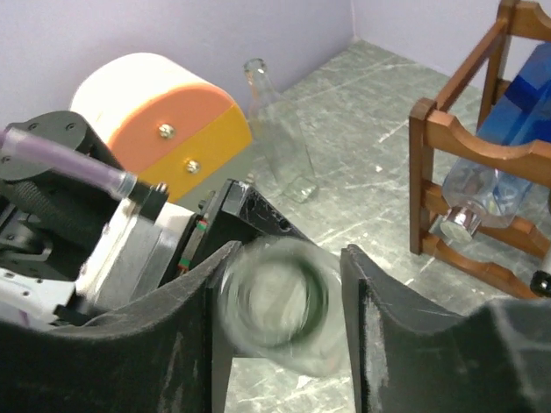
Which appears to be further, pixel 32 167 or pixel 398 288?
pixel 32 167

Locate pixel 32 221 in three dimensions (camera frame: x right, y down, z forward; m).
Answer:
(-0.161, 0.010, 0.265)

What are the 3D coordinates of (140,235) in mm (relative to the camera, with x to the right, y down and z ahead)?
(-59, 13, 174)

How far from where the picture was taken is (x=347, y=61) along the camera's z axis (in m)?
0.867

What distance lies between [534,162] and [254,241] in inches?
9.61

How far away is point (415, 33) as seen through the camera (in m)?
0.757

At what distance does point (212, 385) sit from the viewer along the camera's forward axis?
0.122m

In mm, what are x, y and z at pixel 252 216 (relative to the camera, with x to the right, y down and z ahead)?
(-14, 6, 234)

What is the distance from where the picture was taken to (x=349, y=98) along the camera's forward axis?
79.0 cm

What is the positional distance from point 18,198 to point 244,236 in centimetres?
13.1

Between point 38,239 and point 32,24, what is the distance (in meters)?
0.451

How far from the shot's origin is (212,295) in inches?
4.81

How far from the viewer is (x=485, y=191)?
0.358 metres

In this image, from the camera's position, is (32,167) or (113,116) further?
(113,116)

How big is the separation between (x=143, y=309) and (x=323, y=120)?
28.51 inches

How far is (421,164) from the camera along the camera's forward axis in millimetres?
389

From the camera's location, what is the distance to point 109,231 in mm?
174

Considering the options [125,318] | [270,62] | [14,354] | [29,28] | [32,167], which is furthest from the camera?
[270,62]

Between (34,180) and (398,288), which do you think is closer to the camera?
(398,288)

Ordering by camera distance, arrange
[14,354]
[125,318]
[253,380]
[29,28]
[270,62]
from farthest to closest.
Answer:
[270,62] → [29,28] → [253,380] → [125,318] → [14,354]

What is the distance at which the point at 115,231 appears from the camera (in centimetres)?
17.3

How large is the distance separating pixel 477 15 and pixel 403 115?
0.206 meters

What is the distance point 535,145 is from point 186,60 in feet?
2.028
